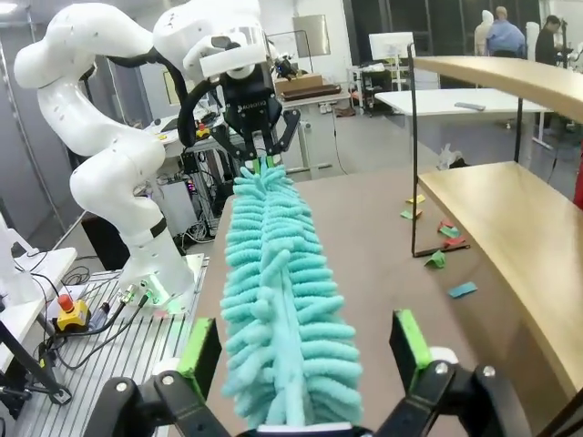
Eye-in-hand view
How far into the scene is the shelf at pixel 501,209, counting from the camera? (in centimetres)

35.9

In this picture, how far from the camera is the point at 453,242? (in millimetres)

572

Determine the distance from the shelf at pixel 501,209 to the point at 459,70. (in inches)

7.4

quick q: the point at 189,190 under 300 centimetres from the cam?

Yes

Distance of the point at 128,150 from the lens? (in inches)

24.8

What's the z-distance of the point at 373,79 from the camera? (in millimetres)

4831

